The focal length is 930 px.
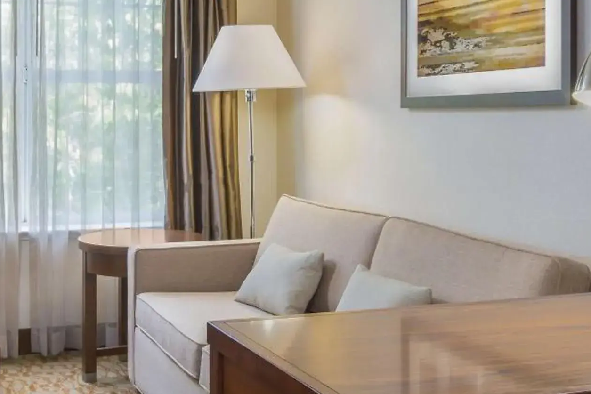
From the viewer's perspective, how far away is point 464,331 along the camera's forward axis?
1792 mm

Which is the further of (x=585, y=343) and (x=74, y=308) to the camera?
(x=74, y=308)

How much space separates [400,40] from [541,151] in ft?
3.19

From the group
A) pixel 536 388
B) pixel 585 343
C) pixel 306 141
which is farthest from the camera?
pixel 306 141

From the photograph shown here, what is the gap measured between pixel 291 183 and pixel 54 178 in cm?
123

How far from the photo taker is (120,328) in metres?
4.54

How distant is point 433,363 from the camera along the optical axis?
156 cm

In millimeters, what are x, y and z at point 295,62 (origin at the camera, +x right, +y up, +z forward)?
(-4, 696, 4806)

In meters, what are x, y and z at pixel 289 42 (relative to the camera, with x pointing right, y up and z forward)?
(-0.03, 0.82, 4.88)

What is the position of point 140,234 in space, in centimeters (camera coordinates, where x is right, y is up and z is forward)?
(-73, -17, 438)

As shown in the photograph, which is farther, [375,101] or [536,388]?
[375,101]

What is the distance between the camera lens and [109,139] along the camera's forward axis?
183 inches

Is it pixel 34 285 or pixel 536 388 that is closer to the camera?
pixel 536 388

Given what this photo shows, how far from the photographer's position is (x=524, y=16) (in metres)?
3.05

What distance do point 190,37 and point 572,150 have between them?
233cm

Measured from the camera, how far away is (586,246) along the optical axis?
2846mm

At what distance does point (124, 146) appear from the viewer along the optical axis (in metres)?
4.68

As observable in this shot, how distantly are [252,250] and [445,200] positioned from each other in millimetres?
952

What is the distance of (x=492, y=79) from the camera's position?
127 inches

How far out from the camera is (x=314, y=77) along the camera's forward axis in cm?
460

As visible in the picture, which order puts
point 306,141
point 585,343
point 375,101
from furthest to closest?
point 306,141, point 375,101, point 585,343

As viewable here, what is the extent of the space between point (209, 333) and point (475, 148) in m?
1.79

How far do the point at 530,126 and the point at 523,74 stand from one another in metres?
0.17
